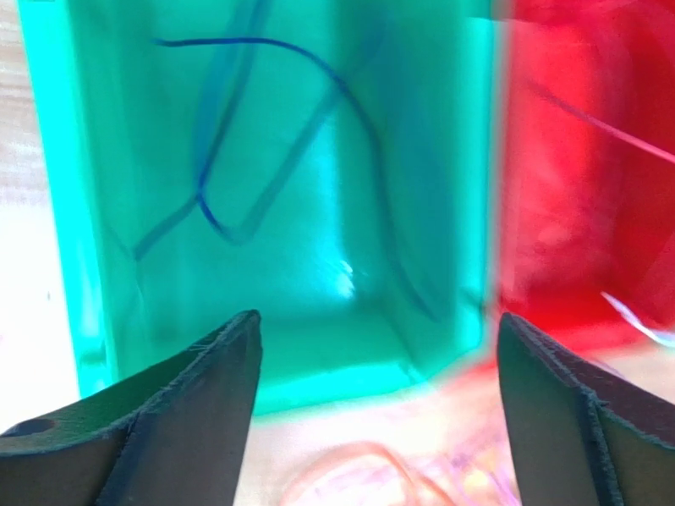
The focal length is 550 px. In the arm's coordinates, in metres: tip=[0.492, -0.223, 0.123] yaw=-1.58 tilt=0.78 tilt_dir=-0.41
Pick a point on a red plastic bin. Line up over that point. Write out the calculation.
Red plastic bin: at (646, 39)
Spot straight below the gripper: (301, 266)
Offset right in the picture ≈ 0.144 m
Offset up in the picture ≈ 0.098 m
Picture right, in the arm's axes = (cos(yaw), sin(yaw)) = (cos(-1.58), sin(-1.58)) = (-0.009, -1.000)
Picture up, in the arm's axes = (-sin(yaw), cos(yaw)) = (1.000, -0.009)
Move = offset right × picture right + offset up × picture up = 0.144 × (-0.009, -1.000) + 0.098 × (1.000, -0.009) = (0.097, -0.145) m
New position = tip + move = (0.492, -0.223) + (0.097, -0.145) = (0.589, -0.368) m
Length of the move = √(0.097² + (-0.145)²) = 0.174 m
Lined up already (within 0.02 m)? 0.174 ≥ 0.02, so no
